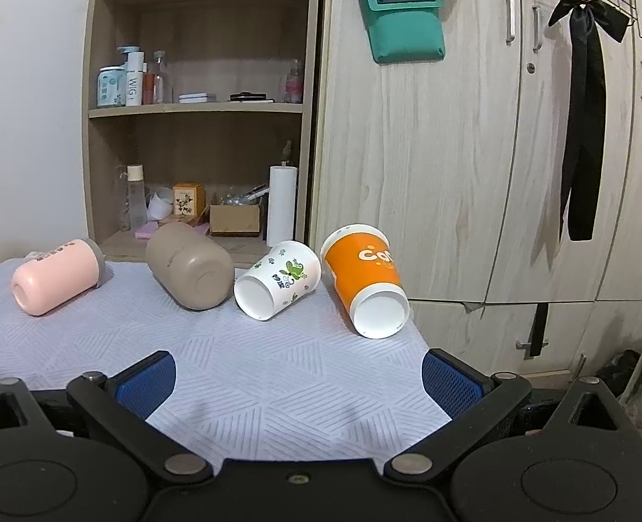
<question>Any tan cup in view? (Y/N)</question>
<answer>Y.</answer>
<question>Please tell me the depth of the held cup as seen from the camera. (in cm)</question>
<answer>This photo doesn't show any held cup.</answer>
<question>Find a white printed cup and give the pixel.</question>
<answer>[278, 279]</answer>
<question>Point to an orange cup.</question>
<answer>[367, 278]</answer>
